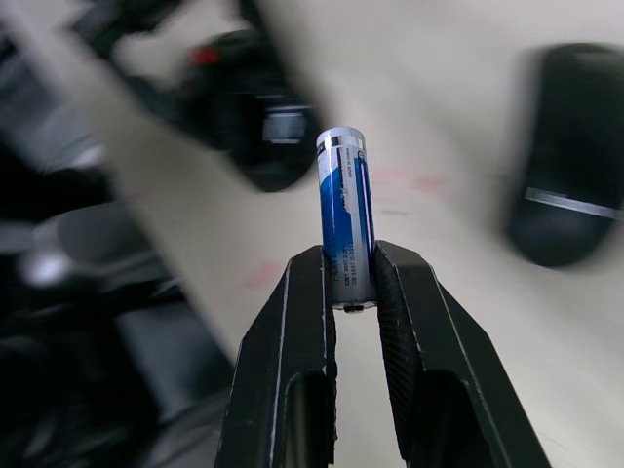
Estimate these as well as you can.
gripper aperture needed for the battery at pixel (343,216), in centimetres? Around 1.3cm across.
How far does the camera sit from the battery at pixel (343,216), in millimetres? Its depth is about 97mm.
